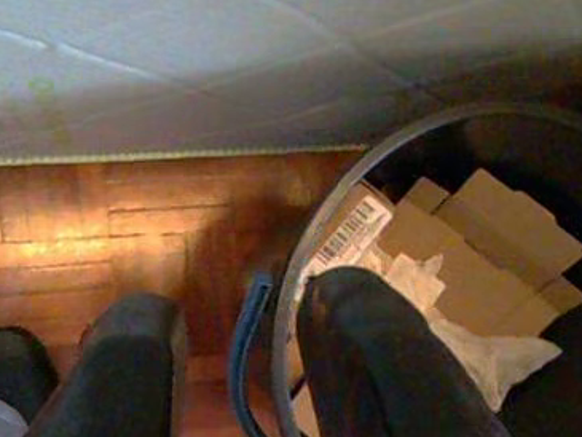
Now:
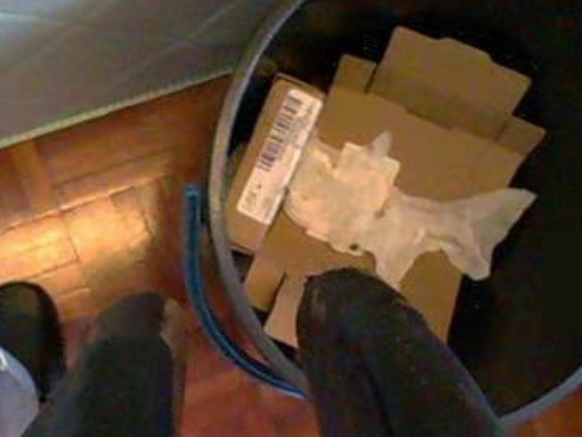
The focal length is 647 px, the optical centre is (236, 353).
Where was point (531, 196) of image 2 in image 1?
[557, 351]
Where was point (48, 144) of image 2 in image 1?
[116, 172]
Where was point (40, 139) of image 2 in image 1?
[111, 165]
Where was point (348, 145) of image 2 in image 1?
[402, 256]
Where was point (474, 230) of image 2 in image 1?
[497, 366]
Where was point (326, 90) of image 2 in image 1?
[396, 202]
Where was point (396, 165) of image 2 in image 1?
[441, 286]
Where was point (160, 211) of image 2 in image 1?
[203, 261]
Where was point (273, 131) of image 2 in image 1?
[340, 229]
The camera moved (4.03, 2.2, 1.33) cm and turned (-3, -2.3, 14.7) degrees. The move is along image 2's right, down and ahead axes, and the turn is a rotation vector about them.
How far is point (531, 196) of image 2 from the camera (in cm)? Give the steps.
Match in image 1: (557, 351)
Lens distortion: small
Corrected for the turn = (557, 351) rotated by (3, 2.3, -14.7) degrees = (576, 230)
Shift in x = 576 - 531 = 45 px
Pixels from centre = 576 - 236 = 340 px
Depth = (focal length × move right - pixels from centre × move ahead) / shift = (647 × 4.03 - 340 × 1.33) / 45 = (2607.41 - 452.2) / 45 = 2155.21 / 45 = 47.9 cm
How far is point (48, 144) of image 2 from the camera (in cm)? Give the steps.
Match in image 1: (116, 172)
Lens distortion: small
Corrected for the turn = (116, 172) rotated by (3, 2.3, -14.7) degrees = (94, 170)
Shift in x = 94 - 48 = 46 px
Pixels from centre = 94 - 236 = -142 px
Depth = (focal length × move right - pixels from centre × move ahead) / shift = (647 × 4.03 - (-142) × 1.33) / 46 = (2607.41 - (-188.86)) / 46 = 2796.27 / 46 = 60.8 cm
